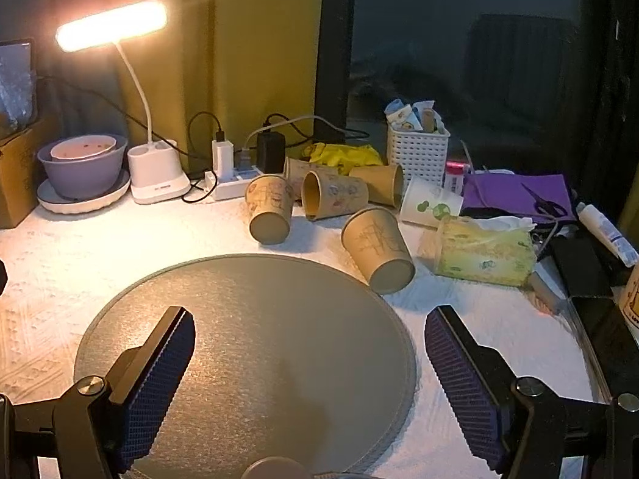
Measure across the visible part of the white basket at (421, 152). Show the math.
True size ~ 10.3 cm
Edges: (386, 152), (446, 159)
Size in pixels = sqrt((446 - 386)**2 + (159 - 152)**2) = 60 px
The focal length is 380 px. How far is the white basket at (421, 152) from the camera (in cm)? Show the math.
Depth = focal length * true size / size in pixels = 380 * 10.3 / 60 = 65.2 cm
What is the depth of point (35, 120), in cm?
53.9
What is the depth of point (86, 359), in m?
0.282
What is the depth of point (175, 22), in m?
0.513
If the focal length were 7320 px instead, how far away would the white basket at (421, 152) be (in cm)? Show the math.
Depth = focal length * true size / size in pixels = 7320 * 10.3 / 60 = 1256.6 cm
